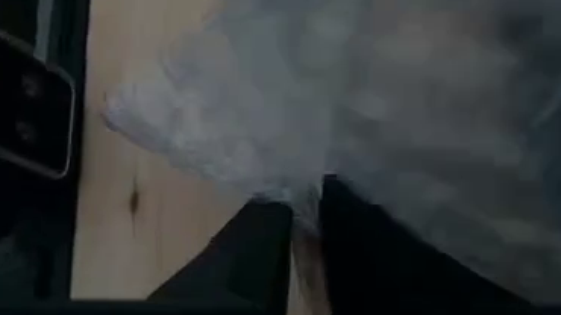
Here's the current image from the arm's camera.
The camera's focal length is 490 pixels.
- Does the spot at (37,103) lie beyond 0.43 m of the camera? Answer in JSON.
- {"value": false}
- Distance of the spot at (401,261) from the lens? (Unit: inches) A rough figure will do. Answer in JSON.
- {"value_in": 3}
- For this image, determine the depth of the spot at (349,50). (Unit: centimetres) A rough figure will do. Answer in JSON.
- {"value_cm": 16}
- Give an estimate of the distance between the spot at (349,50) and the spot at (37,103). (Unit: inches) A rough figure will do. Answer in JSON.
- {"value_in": 5}
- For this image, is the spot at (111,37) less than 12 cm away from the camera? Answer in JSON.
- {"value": false}
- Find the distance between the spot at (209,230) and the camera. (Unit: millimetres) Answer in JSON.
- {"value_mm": 173}
